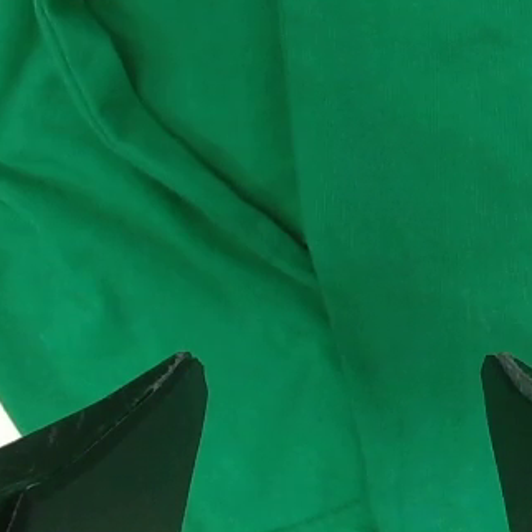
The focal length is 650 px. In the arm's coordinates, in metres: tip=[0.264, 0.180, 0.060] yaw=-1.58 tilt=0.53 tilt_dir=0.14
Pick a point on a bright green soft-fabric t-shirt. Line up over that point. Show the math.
Bright green soft-fabric t-shirt: at (318, 139)
Spot straight below the gripper: (355, 299)
Error right in the image ≈ -0.009 m
Error up in the image ≈ 0.046 m
Image right, in the arm's axes = (cos(yaw), sin(yaw)) = (cos(-1.58), sin(-1.58)) = (-0.009, -1.000)
Image up, in the arm's axes = (-sin(yaw), cos(yaw)) = (1.000, -0.009)
Move = error right · image right + error up · image up = -0.009 · (-0.009, -1.000) + 0.046 · (1.000, -0.009) = (0.046, 0.009) m
Goal = tip + move = (0.264, 0.180) + (0.046, 0.009) = (0.310, 0.189) m
Length of the move = √(0.046² + 0.009²) = 0.047 m
Lined up before moving (within 0.02 m)? 0.047 ≥ 0.02, so no
